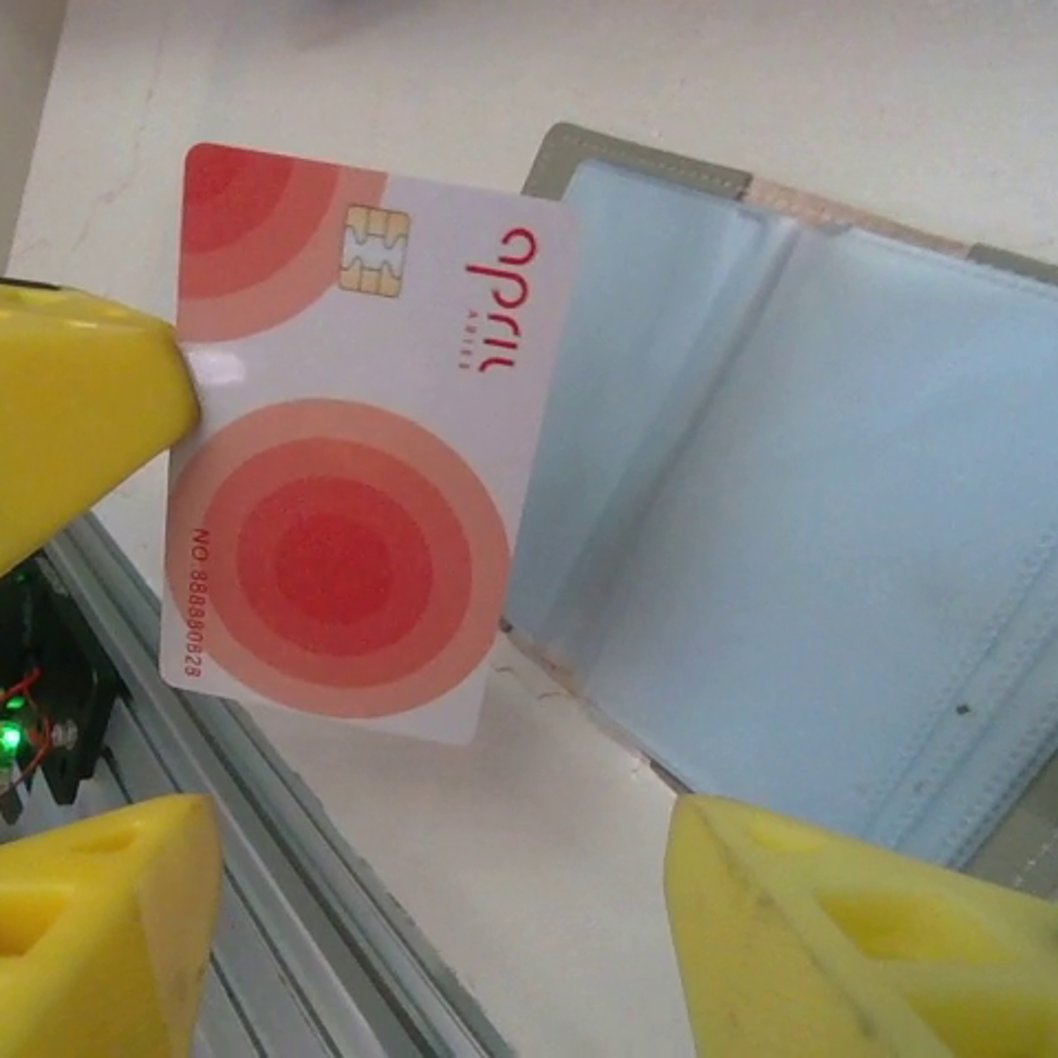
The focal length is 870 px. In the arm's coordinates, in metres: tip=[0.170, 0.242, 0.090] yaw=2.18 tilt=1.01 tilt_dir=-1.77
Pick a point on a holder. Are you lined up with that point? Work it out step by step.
Holder: pixel (836, 505)
Spot straight below the gripper: (773, 792)
Error right in the image ≈ 0.016 m
Error up in the image ≈ 0.045 m
Image right, in the arm's axes = (cos(yaw), sin(yaw)) = (cos(2.18), sin(2.18)) = (-0.572, 0.820)
Image up, in the arm's axes = (-sin(yaw), cos(yaw)) = (-0.820, -0.572)
Move = error right × image right + error up × image up = 0.016 × (-0.572, 0.820) + 0.045 × (-0.820, -0.572) = (-0.046, -0.013) m
New position = tip + move = (0.170, 0.242) + (-0.046, -0.013) = (0.124, 0.229) m
Length of the move = √((-0.046)² + (-0.013)²) = 0.048 m
Lined up (within 0.02 m)? 0.048 ≥ 0.02, so no
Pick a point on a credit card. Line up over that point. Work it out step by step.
Credit card: pixel (349, 505)
Spot straight below the gripper: (773, 792)
Error right in the image ≈ -0.028 m
Error up in the image ≈ 0.042 m
Image right, in the arm's axes = (cos(yaw), sin(yaw)) = (cos(2.18), sin(2.18)) = (-0.572, 0.820)
Image up, in the arm's axes = (-sin(yaw), cos(yaw)) = (-0.820, -0.572)
Move = error right × image right + error up × image up = -0.028 × (-0.572, 0.820) + 0.042 × (-0.820, -0.572) = (-0.018, -0.047) m
New position = tip + move = (0.170, 0.242) + (-0.018, -0.047) = (0.152, 0.195) m
Length of the move = √((-0.018)² + (-0.047)²) = 0.050 m
Lined up to begin with (within 0.02 m)? 0.050 ≥ 0.02, so no
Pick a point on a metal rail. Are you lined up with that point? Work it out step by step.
Metal rail: pixel (283, 929)
Spot straight below the gripper: (773, 792)
Error right in the image ≈ -0.157 m
Error up in the image ≈ -0.052 m
Image right, in the arm's axes = (cos(yaw), sin(yaw)) = (cos(2.18), sin(2.18)) = (-0.572, 0.820)
Image up, in the arm's axes = (-sin(yaw), cos(yaw)) = (-0.820, -0.572)
Move = error right × image right + error up × image up = -0.157 × (-0.572, 0.820) + (-0.052) × (-0.820, -0.572) = (0.132, -0.099) m
New position = tip + move = (0.170, 0.242) + (0.132, -0.099) = (0.302, 0.143) m
Length of the move = √(0.132² + (-0.099)²) = 0.165 m
Lined up (within 0.02 m)? 0.165 ≥ 0.02, so no
